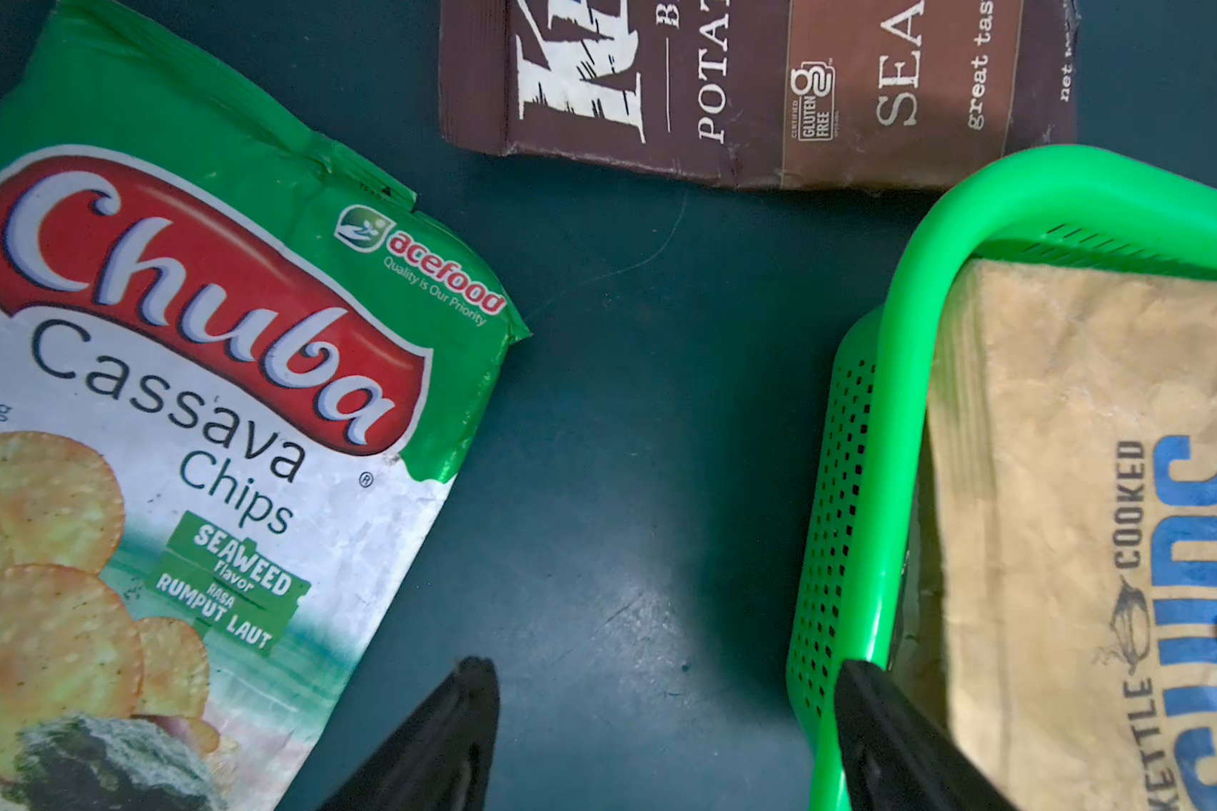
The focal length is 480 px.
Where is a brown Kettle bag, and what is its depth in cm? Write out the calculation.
Location: (769, 91)
Opposite edges: (439, 95), (1073, 95)
Size in pixels = 1073 − 439 = 634 px
Real size ≈ 26.9 cm
Distance = focal length × real size ÷ size in pixels = 480 × 26.9 ÷ 634 = 20.4 cm
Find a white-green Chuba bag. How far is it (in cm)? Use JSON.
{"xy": [175, 445], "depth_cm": 16.8}
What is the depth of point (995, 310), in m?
0.154
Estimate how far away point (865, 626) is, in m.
0.138
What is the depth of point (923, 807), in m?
0.068
